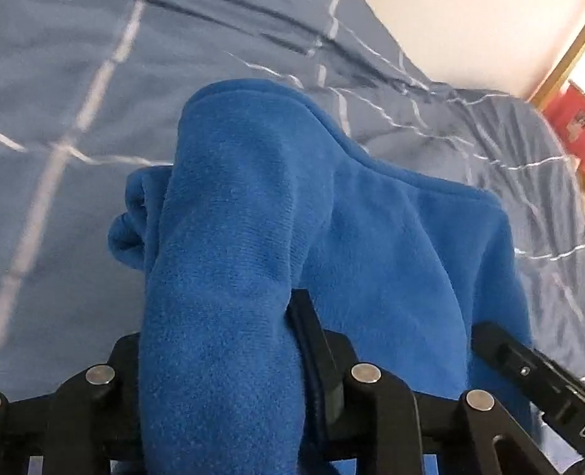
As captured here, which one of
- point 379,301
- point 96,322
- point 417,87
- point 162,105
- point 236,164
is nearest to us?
point 236,164

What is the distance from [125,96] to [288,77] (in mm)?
289

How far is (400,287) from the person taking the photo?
0.161 metres

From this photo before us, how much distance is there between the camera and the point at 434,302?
17.0cm

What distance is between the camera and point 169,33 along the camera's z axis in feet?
1.465

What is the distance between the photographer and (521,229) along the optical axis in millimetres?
751

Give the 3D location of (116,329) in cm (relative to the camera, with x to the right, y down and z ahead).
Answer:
(-11.2, 6.2, 22.9)

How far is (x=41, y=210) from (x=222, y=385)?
9.33 inches

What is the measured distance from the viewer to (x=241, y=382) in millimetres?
73

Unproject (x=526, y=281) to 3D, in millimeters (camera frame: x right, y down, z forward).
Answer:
(441, 89, 629)

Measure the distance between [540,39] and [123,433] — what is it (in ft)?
5.310

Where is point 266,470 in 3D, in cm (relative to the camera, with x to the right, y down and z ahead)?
(-0.3, 4.5, 6.6)

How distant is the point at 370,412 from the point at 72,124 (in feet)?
1.045

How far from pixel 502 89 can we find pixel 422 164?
100.4cm

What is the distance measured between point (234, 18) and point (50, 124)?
15.71 inches

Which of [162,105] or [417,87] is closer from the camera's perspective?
[162,105]

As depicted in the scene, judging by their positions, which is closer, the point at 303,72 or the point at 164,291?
the point at 164,291

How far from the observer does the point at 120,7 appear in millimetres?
422

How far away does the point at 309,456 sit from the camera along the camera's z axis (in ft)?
0.250

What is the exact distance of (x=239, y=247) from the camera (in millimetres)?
90

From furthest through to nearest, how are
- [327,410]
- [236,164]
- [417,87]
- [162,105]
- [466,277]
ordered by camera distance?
[417,87] → [162,105] → [466,277] → [236,164] → [327,410]

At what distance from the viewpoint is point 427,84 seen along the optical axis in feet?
3.334

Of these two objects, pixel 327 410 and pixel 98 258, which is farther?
pixel 98 258
